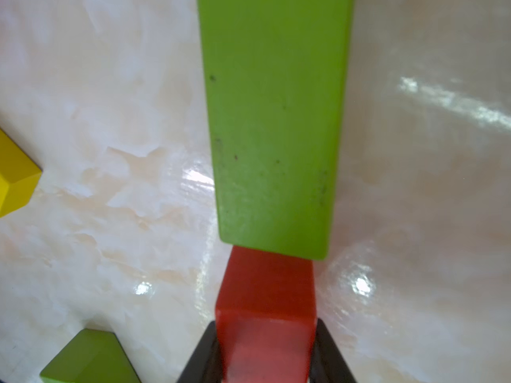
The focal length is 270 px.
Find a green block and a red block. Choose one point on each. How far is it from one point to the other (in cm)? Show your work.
Green block: at (91, 381), depth ≈ 15.3 cm
Red block: at (253, 355), depth ≈ 8.1 cm
Gap across the image ≈ 11.1 cm
Depth gap = 15.3 - 8.1 = 7.2 cm
Distance = sqrt(gap across the image^2 + depth gap^2) = sqrt(11.1^2 + 7.2^2) = 13.2 cm
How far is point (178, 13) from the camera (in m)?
0.086
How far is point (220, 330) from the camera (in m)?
0.078
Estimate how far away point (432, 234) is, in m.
0.090
